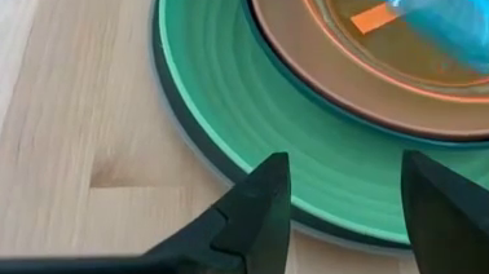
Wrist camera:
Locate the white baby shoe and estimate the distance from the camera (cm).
I can't tell, because I don't see any white baby shoe.
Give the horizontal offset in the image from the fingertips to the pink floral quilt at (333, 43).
There isn't a pink floral quilt in this view.
